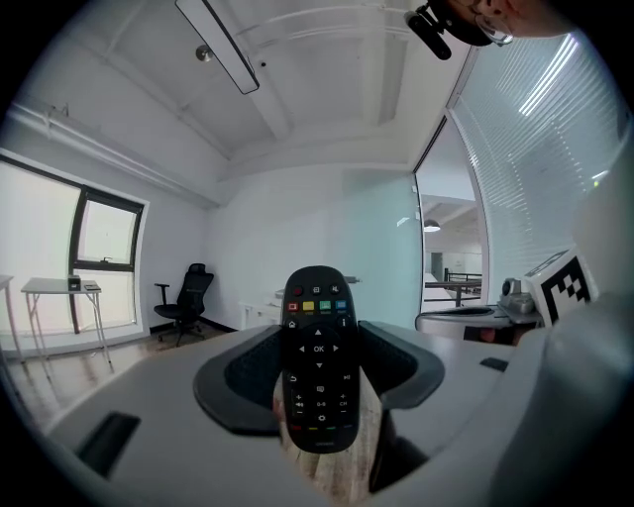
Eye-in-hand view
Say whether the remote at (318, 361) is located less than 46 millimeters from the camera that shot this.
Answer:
no
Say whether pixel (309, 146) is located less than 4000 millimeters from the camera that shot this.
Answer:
yes
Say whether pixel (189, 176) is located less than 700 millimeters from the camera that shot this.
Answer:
no
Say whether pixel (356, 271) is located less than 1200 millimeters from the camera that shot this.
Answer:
no
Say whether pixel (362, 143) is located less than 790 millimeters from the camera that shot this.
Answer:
no
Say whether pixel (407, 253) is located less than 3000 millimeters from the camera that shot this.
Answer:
yes
